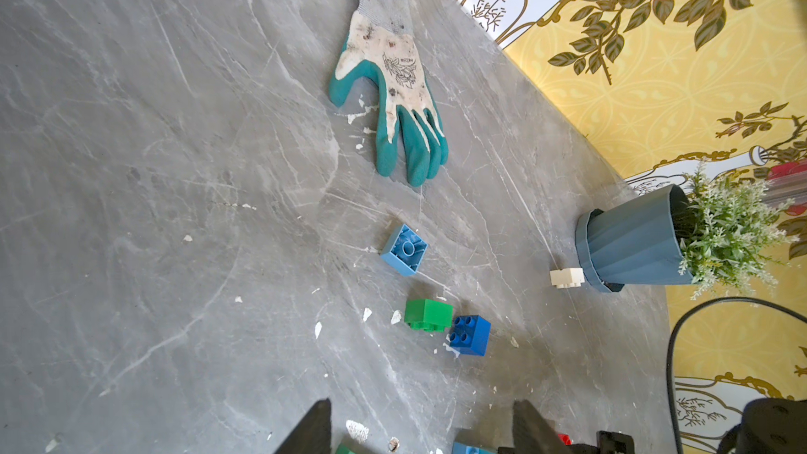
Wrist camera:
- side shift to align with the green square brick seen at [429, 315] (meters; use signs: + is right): +0.010
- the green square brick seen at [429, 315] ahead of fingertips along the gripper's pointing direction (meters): 0.150
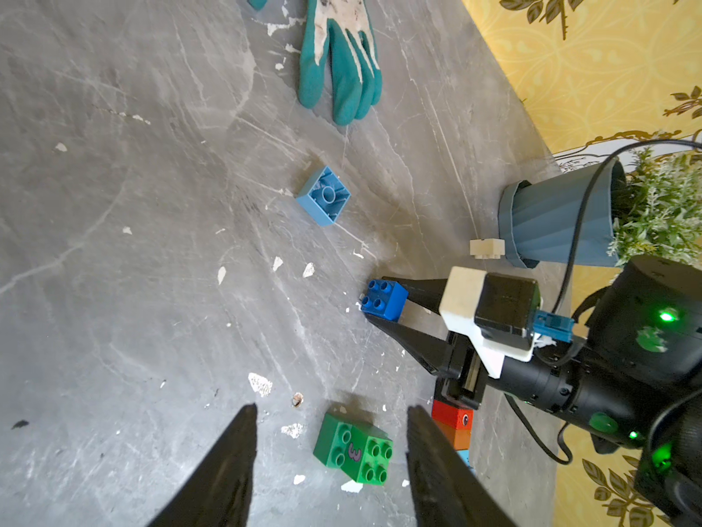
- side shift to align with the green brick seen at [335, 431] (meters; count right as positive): +0.007
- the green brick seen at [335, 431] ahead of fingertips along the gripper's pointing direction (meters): 0.088
